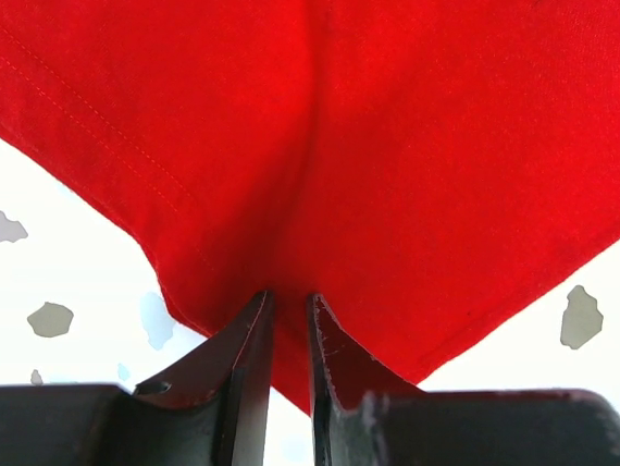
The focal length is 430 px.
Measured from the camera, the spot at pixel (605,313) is 5.8 in away.
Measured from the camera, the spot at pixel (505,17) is 4.5 in away.
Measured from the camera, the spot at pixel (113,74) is 4.9 in away.
